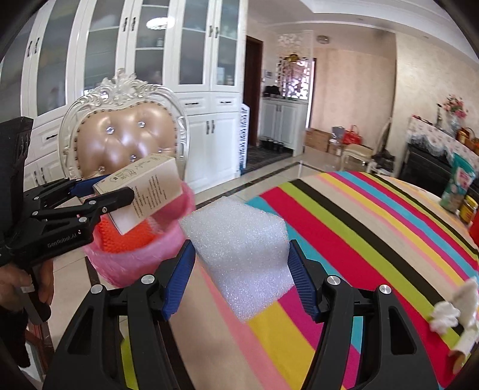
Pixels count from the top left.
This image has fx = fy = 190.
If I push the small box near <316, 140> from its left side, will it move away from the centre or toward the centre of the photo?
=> away from the centre
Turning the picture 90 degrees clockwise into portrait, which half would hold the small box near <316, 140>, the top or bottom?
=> bottom
